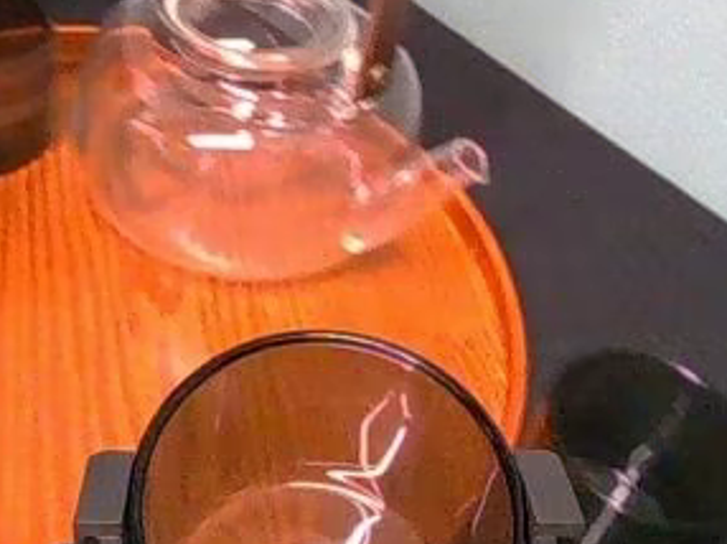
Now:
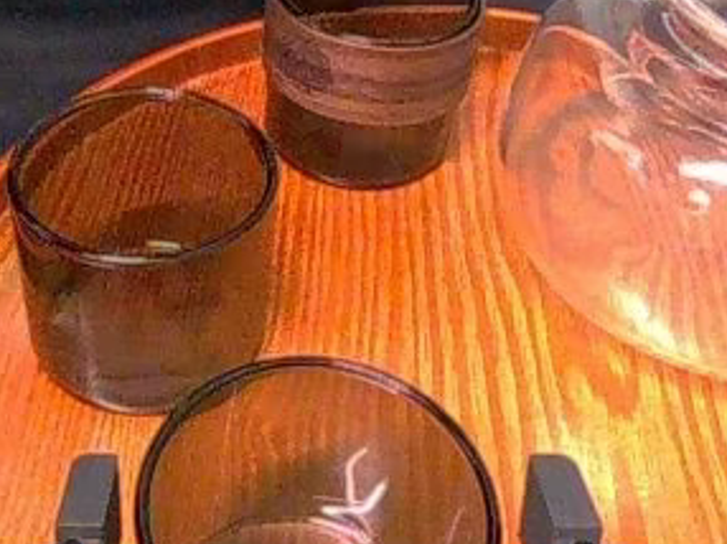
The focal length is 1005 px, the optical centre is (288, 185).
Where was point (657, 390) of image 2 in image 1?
[195, 293]
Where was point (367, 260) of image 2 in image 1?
out of view
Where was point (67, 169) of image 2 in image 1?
out of view
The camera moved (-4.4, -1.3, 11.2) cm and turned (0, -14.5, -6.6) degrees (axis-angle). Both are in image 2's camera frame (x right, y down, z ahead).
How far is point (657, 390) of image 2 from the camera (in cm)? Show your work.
Same point in image 1: (195, 293)
Lens distortion: small
Without the rotation = (195, 293) rotated by (0, 14.5, 6.6) degrees = (438, 297)
Shift in x = 438 - 657 = -219 px
Pixels from centre = 438 - 288 = 150 px
Depth = (focal length × move right - pixels from centre × move ahead) / shift = (1005 × (-4.4) - 150 × 11.2) / (-219) = (-4422 - 1680) / (-219) = -6102 / (-219) = 27.9 cm
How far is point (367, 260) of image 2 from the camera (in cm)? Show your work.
Same point in image 1: out of view, so can't triangulate
Estimated depth ≈ 31.3 cm
